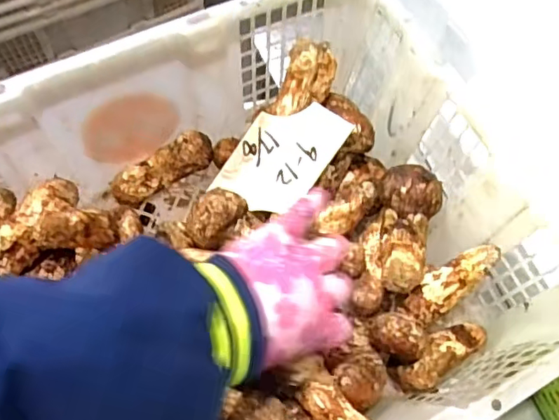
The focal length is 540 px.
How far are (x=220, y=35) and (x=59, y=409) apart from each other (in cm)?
31.4

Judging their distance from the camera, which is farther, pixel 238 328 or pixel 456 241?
pixel 456 241

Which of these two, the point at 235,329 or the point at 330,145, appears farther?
the point at 330,145

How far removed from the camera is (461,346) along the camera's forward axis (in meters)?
0.458

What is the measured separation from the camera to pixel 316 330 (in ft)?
1.052

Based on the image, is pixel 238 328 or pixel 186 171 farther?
pixel 186 171

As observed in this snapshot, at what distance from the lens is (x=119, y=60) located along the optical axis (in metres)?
0.415

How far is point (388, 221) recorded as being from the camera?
0.455m

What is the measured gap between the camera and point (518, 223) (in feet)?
1.313

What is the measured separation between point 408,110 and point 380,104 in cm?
4.0

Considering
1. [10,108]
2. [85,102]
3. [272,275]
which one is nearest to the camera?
[272,275]

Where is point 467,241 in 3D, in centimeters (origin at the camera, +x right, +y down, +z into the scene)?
(15.6, 2.6, 44.9)

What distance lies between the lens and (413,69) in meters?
0.430

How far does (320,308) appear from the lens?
326mm

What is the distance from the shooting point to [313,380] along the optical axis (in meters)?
0.389

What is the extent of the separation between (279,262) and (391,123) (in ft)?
0.739

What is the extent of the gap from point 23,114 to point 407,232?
314 mm

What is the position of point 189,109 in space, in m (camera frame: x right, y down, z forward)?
(-0.082, -0.091, 0.491)

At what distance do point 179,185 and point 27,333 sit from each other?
0.325 metres

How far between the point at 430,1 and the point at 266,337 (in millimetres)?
465

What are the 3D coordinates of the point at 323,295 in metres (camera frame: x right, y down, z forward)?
(0.027, 0.052, 0.331)

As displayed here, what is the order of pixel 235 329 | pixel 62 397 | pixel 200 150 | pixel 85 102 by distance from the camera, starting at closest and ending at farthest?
pixel 62 397 < pixel 235 329 < pixel 85 102 < pixel 200 150

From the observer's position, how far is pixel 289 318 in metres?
0.309
